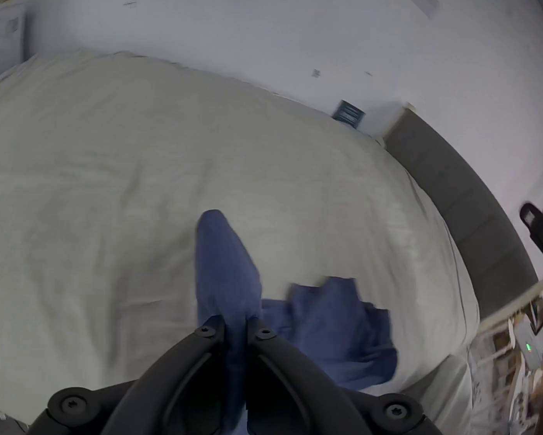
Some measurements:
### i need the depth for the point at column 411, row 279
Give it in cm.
Its depth is about 49.4 centimeters.

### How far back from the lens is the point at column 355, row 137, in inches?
About 40.2 inches from the camera.

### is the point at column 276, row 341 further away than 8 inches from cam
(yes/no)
no

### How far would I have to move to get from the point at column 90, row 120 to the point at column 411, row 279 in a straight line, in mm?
About 848 millimeters apart.

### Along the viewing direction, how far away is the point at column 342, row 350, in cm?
Its depth is about 28.6 centimeters.

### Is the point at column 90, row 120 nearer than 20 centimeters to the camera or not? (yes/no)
no

